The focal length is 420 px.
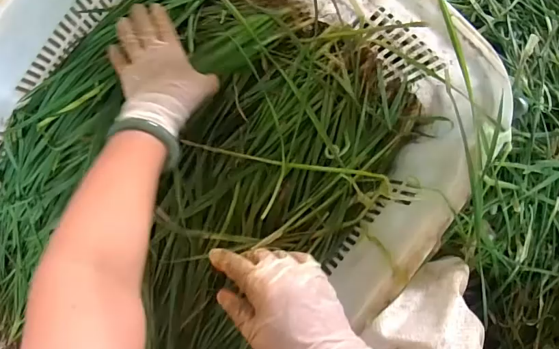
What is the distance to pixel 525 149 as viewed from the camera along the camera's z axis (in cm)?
45.1

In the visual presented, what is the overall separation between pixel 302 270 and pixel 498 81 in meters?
0.264

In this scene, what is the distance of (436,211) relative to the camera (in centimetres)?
35.5

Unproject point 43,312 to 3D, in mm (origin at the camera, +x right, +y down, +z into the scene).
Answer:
(-136, 75, 204)

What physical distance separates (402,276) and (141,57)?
1.095 ft

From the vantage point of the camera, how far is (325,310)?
285mm

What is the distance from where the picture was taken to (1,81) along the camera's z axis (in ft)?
1.206

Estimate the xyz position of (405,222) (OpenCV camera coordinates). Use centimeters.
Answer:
(11.8, 4.3, 37.8)

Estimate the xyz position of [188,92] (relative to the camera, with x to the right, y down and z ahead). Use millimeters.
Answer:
(-89, -84, 407)

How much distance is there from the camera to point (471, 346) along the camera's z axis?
11.39 inches

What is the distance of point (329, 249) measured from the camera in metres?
0.481

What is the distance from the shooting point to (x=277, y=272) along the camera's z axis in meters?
0.296

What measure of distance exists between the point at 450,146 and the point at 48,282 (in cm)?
37.6

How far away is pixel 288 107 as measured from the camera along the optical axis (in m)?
0.460

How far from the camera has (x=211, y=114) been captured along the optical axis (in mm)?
473
